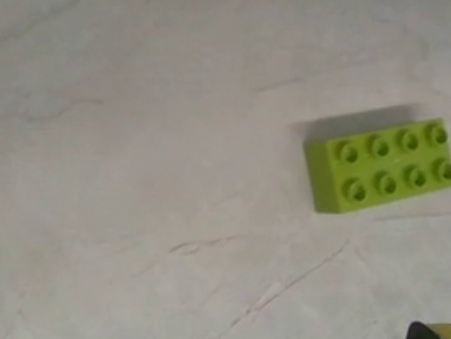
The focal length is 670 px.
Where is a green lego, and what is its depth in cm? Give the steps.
Pixel: (383, 166)
Edge pixels: (374, 130), (387, 201)
Size in pixels = √((387 − 374)² + (201 − 130)²) = 72 px
Actual size ≈ 3.0 cm
Distance = focal length × actual size / size in pixels = 670 × 3.0 / 72 = 27.9 cm
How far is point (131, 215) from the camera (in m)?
0.267
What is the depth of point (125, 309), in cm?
26.1
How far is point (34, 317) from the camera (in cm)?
25.0
